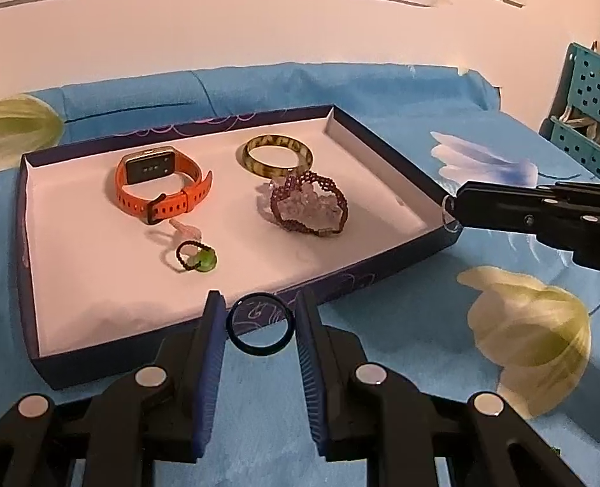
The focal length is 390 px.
- Which of the spot at (86, 363) and the spot at (358, 326) is at the greater distance from the camera?
- the spot at (358, 326)
- Camera distance of the spot at (371, 328)?
- 0.228 meters
- Looking at this photo, is the spot at (400, 56) or the spot at (217, 358) farther from where the picture was taken?
- the spot at (400, 56)
